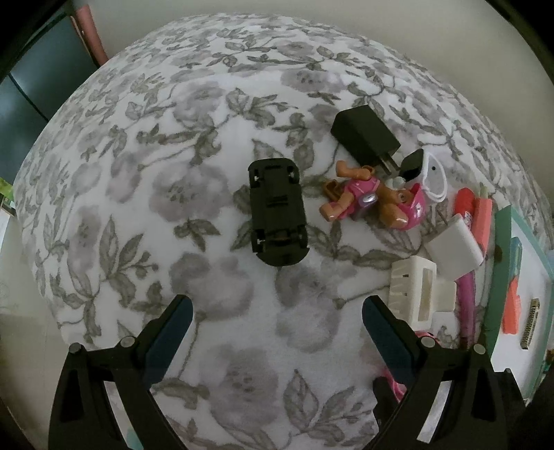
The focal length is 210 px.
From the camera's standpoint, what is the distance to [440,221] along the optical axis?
0.514 ft

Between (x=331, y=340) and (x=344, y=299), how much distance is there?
1.20 inches

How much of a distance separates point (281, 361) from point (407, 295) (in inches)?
3.76

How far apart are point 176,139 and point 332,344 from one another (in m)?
0.222

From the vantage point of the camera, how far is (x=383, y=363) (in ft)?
0.414

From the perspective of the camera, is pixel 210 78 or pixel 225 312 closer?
pixel 225 312

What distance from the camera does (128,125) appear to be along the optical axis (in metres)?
0.184

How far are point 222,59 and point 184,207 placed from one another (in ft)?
0.794

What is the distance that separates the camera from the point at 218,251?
0.484ft

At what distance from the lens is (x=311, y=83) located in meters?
0.196

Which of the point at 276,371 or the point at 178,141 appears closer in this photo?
the point at 276,371

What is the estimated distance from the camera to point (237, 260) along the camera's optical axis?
0.146 meters

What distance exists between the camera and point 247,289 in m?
0.141

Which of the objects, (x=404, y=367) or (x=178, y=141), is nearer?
(x=404, y=367)

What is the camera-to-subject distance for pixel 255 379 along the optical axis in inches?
4.88

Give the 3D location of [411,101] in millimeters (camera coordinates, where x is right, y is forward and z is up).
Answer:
(182, 199, 184)

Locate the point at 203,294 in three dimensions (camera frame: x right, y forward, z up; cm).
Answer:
(-5.1, 13.9, -4.0)

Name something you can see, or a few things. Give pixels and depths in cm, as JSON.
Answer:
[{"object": "black toy car", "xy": [279, 211], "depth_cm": 13.2}]
